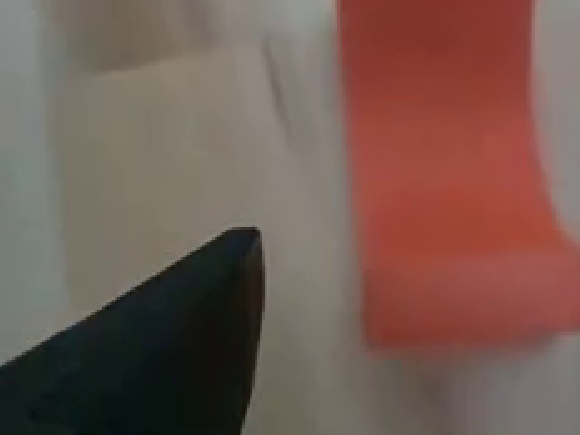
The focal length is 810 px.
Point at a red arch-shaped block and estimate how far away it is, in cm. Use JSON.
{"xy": [443, 121], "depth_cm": 11.9}
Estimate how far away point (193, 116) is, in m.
0.135
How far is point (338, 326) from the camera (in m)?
0.125
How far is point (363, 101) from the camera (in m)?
0.122
